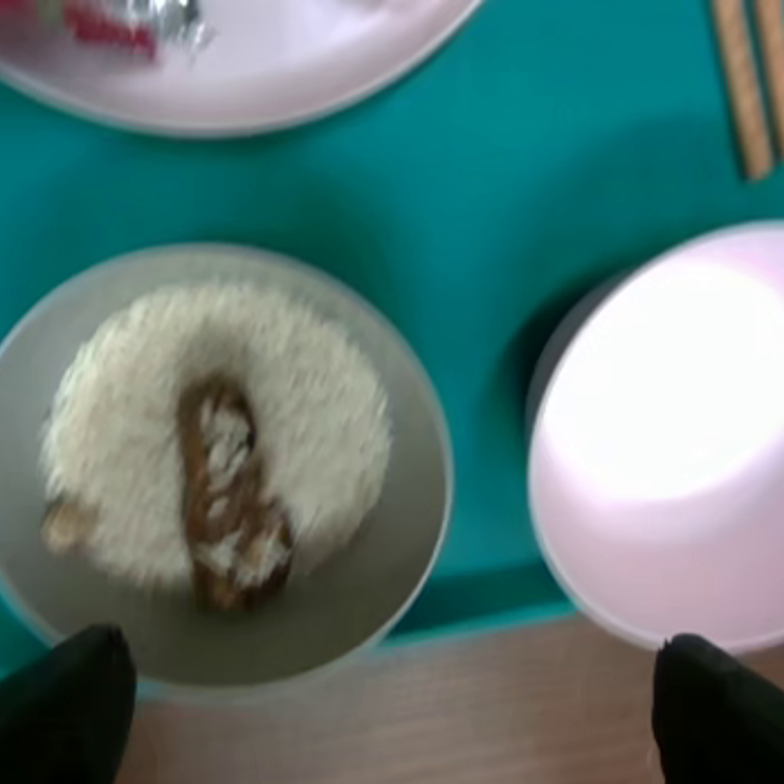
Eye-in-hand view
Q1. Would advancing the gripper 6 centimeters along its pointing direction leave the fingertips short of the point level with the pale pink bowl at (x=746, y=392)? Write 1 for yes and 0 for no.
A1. 1

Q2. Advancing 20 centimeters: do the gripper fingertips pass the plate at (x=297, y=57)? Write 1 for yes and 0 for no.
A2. 1

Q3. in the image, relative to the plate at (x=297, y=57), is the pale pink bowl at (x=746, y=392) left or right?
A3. right

